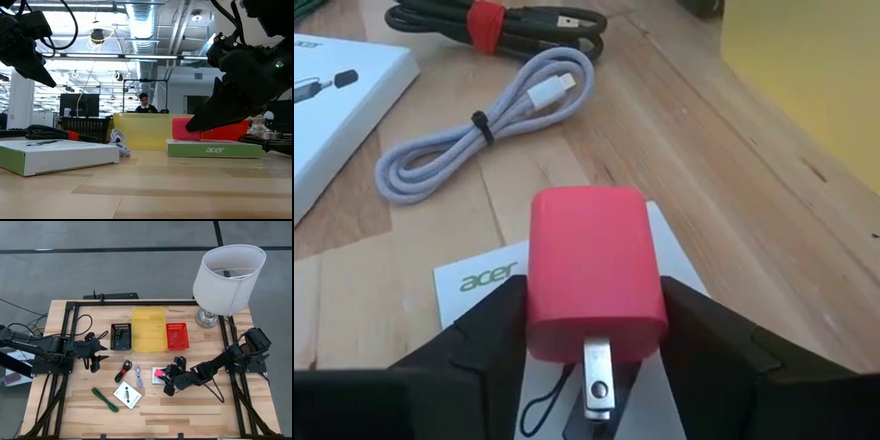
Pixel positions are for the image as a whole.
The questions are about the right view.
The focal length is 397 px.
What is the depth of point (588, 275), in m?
0.091
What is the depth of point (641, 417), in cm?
10.5
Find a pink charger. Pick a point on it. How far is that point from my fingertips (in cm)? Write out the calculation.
Where the fingertips would meet: at (592, 289), depth ≈ 10.9 cm
Pink charger: at (595, 291), depth ≈ 8.8 cm
Forward = object depth − fingertip depth = 8.8 − 10.9 = -2.1 cm
Right of the fingertips ≈ -0.1 cm
Down from the fingertips ≈ -0.3 cm
Distance = √(forward² + right² + down²) = √((-2.1)² + (-0.1)² + (-0.3)²) = 2.1 cm
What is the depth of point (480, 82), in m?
0.226
